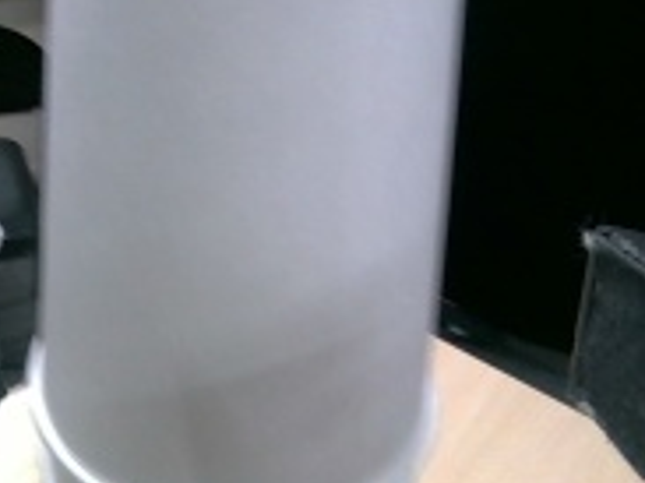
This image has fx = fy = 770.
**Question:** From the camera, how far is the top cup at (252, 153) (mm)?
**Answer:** About 109 mm.

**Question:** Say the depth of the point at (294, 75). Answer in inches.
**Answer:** I'd say 4.2 in.

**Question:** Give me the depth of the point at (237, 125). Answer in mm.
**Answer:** Roughly 107 mm from the viewpoint.

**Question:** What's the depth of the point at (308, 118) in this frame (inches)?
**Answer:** 4.3 in, roughly.

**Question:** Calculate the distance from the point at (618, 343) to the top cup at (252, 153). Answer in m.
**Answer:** Close to 0.053 m.

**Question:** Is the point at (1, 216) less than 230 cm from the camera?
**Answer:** Yes

